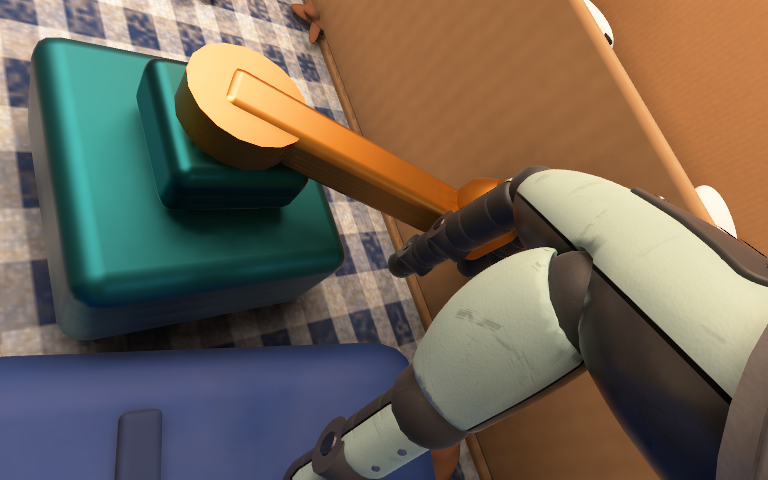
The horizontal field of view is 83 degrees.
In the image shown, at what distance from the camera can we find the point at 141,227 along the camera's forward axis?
12.2 cm

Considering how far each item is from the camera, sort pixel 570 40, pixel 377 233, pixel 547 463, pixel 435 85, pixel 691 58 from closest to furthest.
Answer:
pixel 570 40
pixel 547 463
pixel 435 85
pixel 377 233
pixel 691 58

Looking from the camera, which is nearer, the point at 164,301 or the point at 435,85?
the point at 164,301

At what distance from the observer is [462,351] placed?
0.080 metres

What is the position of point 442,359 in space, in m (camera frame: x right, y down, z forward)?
(0.011, 0.023, 0.083)

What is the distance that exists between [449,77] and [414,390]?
0.536ft

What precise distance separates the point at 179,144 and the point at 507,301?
0.095 meters

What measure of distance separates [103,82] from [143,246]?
0.056m

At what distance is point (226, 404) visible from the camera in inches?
4.99

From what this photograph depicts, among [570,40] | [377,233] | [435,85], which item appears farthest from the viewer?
[377,233]

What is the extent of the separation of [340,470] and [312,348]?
0.213 ft

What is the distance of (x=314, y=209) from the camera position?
164mm

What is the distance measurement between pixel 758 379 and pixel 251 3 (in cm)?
29.1

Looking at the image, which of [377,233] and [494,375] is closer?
[494,375]

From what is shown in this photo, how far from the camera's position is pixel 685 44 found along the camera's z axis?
2.354 feet

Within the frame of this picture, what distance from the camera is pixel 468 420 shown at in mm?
83

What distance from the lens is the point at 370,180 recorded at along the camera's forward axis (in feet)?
0.464

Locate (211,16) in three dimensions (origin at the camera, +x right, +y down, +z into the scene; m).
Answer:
(-0.094, -0.121, 0.234)

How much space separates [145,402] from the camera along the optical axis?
0.115m

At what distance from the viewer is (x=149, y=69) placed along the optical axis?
0.124m

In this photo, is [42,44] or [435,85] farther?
[435,85]

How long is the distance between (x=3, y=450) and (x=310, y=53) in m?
0.245

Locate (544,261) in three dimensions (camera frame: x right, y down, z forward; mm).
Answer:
(29, 4, 77)
